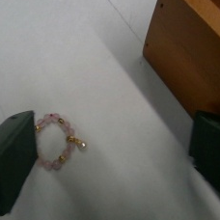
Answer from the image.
<question>Checking: how far is the wooden box at (217, 57) from my camera right now? (in mm) Just the number.</question>
<answer>77</answer>
<question>What's the camera depth reading for pixel (114, 37)? (in mm) Just the number.</question>
<answer>131</answer>
<question>What distance separates pixel (42, 66) from the camera? (in mm) Just the number.</question>
<answer>123</answer>
<question>Estimate depth: pixel (73, 200). (in mm) Just the number.</question>
<answer>101</answer>
